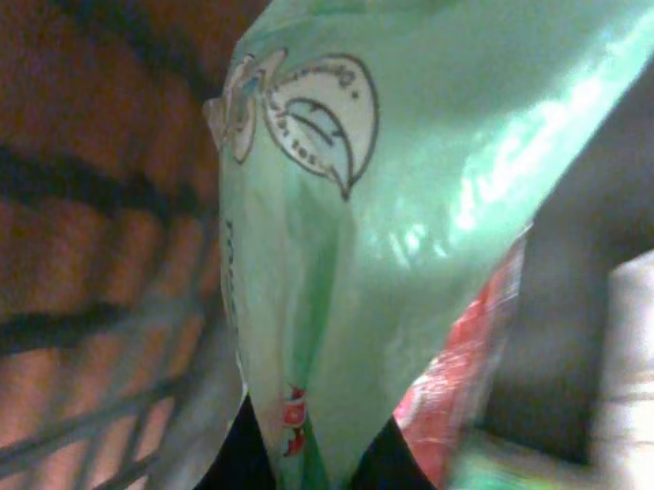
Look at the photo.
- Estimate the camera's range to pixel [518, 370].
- around 0.173 metres
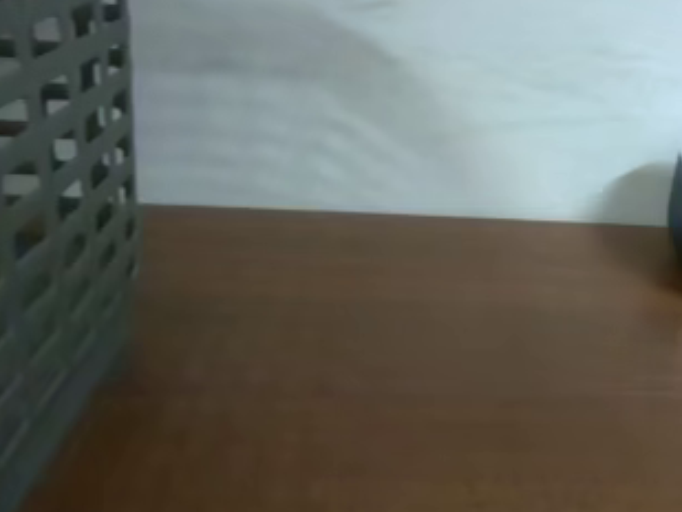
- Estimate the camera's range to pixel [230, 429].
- around 0.387 metres
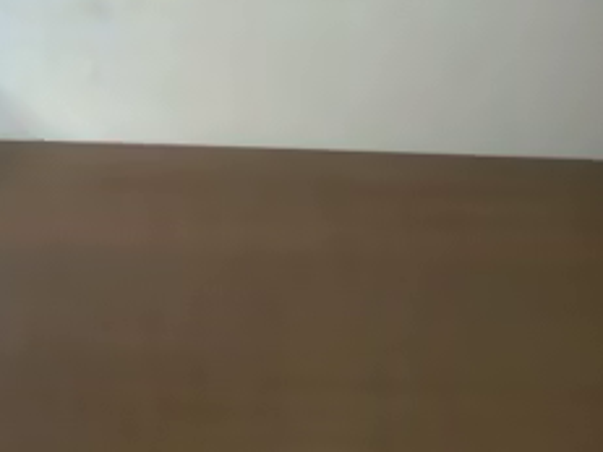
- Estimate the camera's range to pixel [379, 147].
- around 0.653 metres
